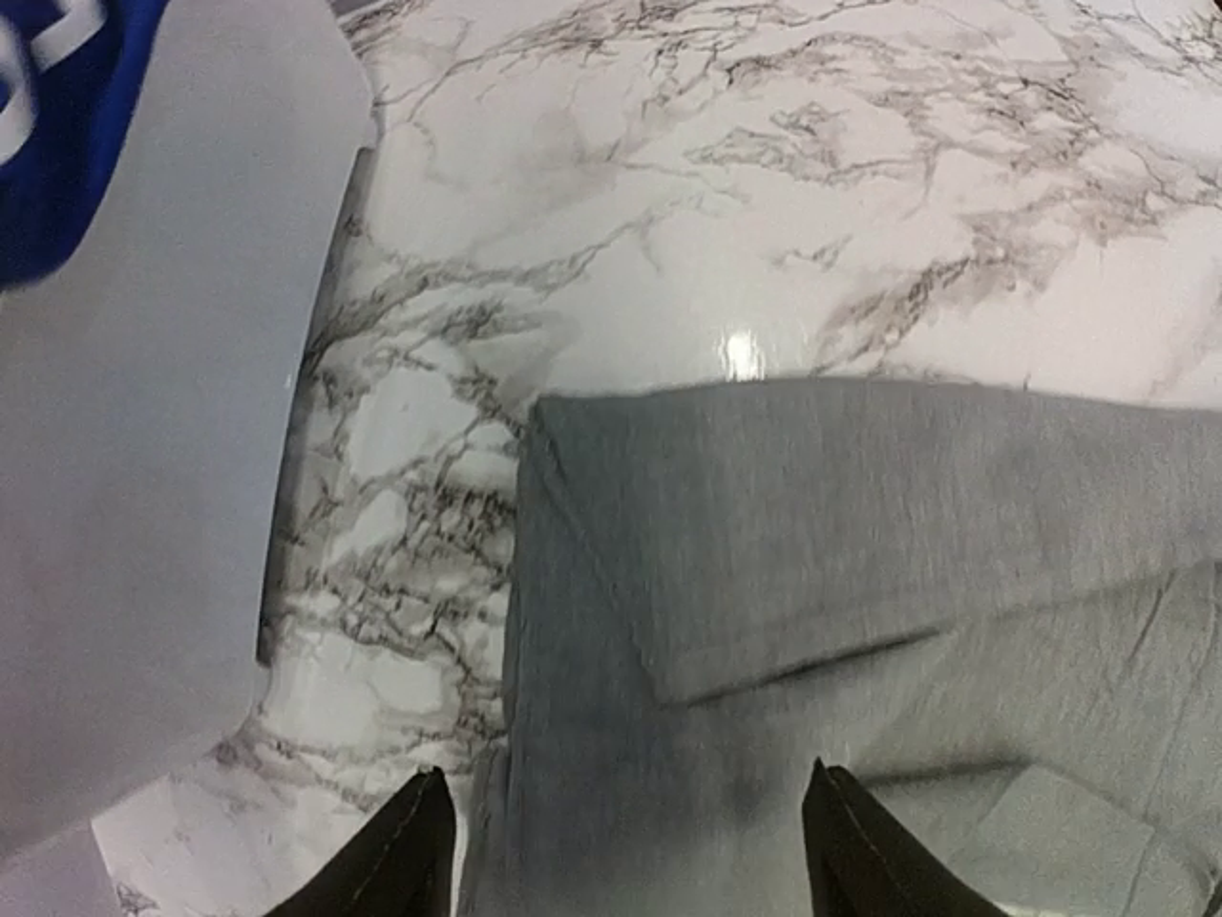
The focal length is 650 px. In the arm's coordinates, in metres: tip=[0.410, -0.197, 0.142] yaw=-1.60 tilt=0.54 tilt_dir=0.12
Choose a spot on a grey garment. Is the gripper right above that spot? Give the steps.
Grey garment: at (944, 591)
Going straight down, the gripper lands at: (664, 659)
Error right in the image ≈ 0.102 m
Error up in the image ≈ 0.019 m
Image right, in the arm's axes = (cos(yaw), sin(yaw)) = (cos(-1.60), sin(-1.60)) = (-0.029, -1.000)
Image up, in the arm's axes = (-sin(yaw), cos(yaw)) = (1.000, -0.029)
Move = error right × image right + error up × image up = 0.102 × (-0.029, -1.000) + 0.019 × (1.000, -0.029) = (0.016, -0.103) m
Goal = tip + move = (0.410, -0.197) + (0.016, -0.103) = (0.426, -0.300) m
Distance to move = √(0.016² + (-0.103)²) = 0.104 m
Lined up (within 0.02 m)? 0.104 ≥ 0.02, so no
